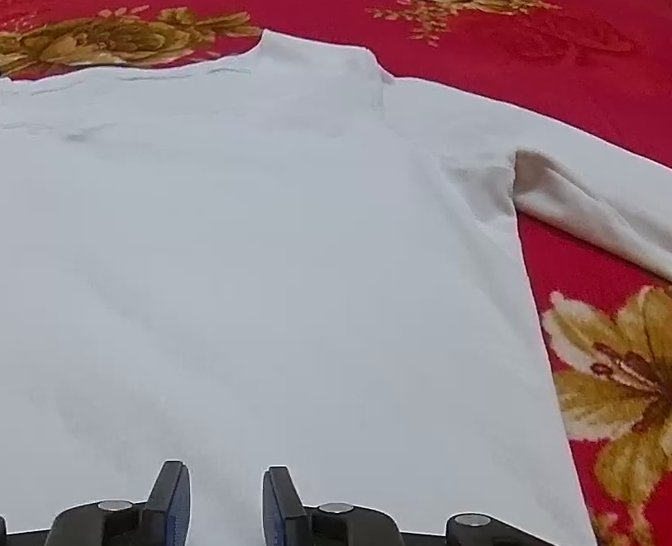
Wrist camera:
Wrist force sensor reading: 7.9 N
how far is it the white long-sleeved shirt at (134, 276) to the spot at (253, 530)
136 mm.
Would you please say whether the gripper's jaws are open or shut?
Open
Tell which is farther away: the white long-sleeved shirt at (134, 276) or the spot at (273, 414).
The white long-sleeved shirt at (134, 276).
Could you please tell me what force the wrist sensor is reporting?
The wrist force sensor is reporting 7.9 N.
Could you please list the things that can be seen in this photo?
In view are a white long-sleeved garment, a red fabric surface with gold flowers, and the black jaws of a gripper.
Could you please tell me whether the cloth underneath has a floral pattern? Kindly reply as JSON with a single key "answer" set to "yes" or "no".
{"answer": "yes"}
